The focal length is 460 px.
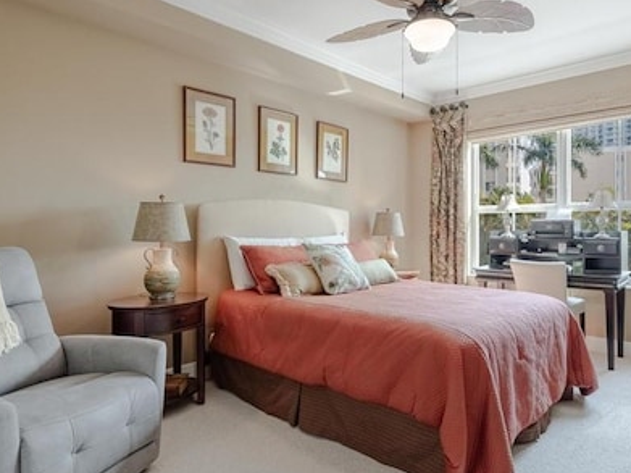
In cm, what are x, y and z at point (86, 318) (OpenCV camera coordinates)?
(-141, 51, 300)

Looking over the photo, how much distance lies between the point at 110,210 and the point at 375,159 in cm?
278

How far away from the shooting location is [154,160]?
10.8ft

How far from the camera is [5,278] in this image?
7.50ft

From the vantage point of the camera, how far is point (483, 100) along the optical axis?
4652 millimetres

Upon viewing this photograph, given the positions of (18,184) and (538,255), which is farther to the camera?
(538,255)

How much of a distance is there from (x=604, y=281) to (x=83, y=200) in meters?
3.77

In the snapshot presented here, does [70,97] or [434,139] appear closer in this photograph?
[70,97]

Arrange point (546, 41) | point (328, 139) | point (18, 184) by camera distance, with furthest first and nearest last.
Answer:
point (328, 139) → point (546, 41) → point (18, 184)

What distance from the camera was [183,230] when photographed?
9.59 feet

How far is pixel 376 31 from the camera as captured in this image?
2494 millimetres

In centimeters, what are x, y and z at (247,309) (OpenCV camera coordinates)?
(-42, 46, 299)

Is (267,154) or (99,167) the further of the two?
(267,154)

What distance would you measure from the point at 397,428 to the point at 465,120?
3.63m

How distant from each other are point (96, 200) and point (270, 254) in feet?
3.81

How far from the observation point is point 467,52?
12.4ft

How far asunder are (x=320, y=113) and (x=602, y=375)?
3.24 m

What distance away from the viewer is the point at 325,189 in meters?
4.43

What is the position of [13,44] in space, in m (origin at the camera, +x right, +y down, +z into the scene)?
(-1.66, -1.07, 2.69)

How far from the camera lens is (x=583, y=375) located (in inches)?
108

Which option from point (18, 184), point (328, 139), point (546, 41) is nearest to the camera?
point (18, 184)

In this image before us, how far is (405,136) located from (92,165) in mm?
3474

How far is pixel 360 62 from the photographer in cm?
410
